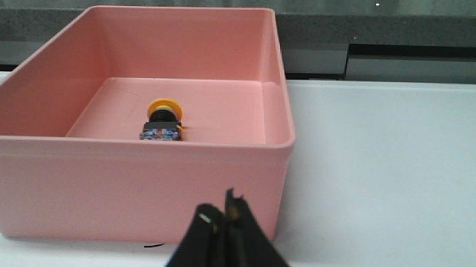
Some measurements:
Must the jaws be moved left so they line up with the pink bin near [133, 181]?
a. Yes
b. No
a
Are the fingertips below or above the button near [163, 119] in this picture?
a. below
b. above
a
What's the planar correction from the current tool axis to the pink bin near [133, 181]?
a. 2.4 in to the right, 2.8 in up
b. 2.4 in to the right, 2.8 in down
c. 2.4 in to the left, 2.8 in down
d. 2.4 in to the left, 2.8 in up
c
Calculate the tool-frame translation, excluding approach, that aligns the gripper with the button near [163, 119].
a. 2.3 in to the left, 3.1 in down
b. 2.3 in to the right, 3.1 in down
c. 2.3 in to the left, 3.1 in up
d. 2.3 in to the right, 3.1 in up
a
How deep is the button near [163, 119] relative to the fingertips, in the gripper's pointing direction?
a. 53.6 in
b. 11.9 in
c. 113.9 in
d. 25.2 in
b
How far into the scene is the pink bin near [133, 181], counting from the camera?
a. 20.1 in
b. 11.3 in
b
